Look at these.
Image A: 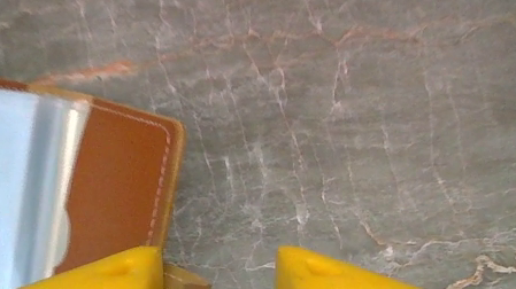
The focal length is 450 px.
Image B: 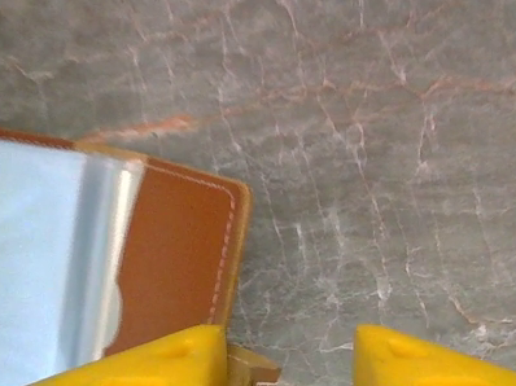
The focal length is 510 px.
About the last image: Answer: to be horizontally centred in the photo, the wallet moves right.
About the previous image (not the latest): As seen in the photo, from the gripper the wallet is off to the left.
